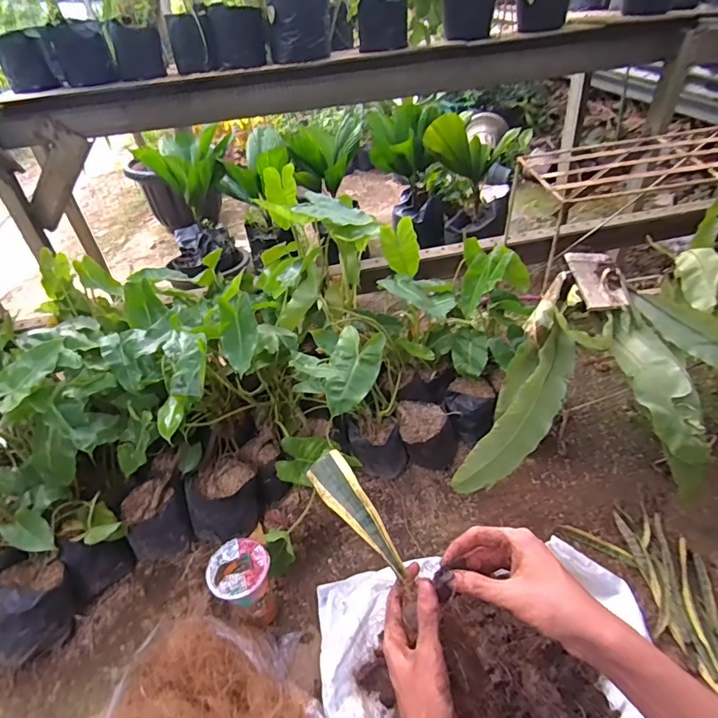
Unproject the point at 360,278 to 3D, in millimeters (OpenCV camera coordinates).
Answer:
(3, -170, 1007)

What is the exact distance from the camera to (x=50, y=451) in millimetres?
772

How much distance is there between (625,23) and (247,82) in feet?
3.347

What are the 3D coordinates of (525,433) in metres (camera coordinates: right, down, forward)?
(0.265, 0.119, 0.754)

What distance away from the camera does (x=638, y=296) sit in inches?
33.86

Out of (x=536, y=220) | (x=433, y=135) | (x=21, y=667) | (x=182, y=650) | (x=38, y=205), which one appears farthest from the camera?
(x=536, y=220)

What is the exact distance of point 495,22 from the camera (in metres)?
1.283

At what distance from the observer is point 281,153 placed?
1.813 meters

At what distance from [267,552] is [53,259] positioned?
2.307ft

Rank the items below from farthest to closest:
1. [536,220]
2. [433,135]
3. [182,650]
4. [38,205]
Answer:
1. [536,220]
2. [433,135]
3. [38,205]
4. [182,650]

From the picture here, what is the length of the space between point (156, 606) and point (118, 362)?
1.453 ft

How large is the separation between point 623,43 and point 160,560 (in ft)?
5.816

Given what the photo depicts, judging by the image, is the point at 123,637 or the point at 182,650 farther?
the point at 123,637

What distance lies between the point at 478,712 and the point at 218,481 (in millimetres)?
547

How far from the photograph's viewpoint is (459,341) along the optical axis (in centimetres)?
94.6

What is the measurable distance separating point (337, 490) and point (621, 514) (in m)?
0.617

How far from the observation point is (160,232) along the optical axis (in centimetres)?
253.3

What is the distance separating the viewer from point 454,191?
2161 mm

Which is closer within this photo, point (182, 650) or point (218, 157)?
point (182, 650)

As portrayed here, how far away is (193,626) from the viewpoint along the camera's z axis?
26.22 inches

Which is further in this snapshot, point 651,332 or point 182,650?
point 651,332

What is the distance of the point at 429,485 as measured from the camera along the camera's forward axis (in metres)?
0.969

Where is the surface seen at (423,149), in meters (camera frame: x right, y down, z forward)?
(0.266, -0.862, 1.954)
